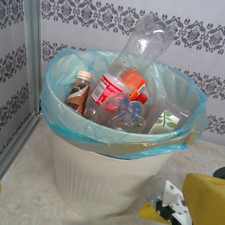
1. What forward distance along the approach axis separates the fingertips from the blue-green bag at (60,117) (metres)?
0.15
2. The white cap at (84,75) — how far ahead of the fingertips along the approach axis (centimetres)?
32
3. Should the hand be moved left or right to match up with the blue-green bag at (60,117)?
left
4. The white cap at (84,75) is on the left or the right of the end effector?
left
